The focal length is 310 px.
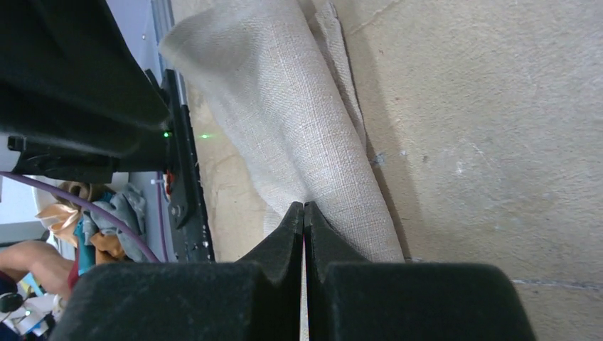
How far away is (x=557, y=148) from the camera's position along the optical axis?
0.08m

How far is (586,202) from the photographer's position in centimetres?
7.4

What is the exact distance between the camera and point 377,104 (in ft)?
0.42

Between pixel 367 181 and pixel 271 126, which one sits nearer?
pixel 367 181

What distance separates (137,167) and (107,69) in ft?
0.92

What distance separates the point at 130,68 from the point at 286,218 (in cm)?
8.1

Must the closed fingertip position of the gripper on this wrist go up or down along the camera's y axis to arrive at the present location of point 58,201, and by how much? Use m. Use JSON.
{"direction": "down", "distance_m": 0.037}

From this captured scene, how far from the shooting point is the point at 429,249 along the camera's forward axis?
0.360ft

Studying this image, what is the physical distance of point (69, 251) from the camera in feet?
2.05

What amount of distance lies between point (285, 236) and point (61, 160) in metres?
0.30

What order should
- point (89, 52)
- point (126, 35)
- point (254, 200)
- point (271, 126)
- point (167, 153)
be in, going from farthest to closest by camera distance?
point (126, 35), point (167, 153), point (254, 200), point (271, 126), point (89, 52)

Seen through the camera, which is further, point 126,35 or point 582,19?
point 126,35

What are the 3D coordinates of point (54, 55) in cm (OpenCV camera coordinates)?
(-7.6, -3.6, 9.2)

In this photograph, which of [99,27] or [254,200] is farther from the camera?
[254,200]

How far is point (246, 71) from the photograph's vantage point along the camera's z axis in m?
0.15

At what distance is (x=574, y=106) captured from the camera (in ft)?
0.25

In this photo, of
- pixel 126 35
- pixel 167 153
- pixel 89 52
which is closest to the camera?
pixel 89 52

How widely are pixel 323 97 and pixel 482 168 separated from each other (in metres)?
0.07

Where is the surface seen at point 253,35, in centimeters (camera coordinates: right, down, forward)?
(-2.5, -6.7, 14.6)

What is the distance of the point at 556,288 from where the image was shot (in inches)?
3.14

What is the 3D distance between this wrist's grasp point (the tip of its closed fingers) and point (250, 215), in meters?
0.09

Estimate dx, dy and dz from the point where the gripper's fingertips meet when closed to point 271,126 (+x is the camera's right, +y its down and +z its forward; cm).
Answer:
(-1.6, -4.0, 0.6)

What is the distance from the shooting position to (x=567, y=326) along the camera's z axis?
0.256 feet

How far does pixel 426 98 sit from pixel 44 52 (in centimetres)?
12.1

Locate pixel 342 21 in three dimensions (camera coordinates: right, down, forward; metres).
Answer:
(0.016, -0.072, 0.143)

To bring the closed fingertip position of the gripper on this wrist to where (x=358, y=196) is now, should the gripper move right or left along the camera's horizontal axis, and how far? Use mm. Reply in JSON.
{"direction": "right", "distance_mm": 22}

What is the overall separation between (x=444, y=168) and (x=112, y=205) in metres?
0.63
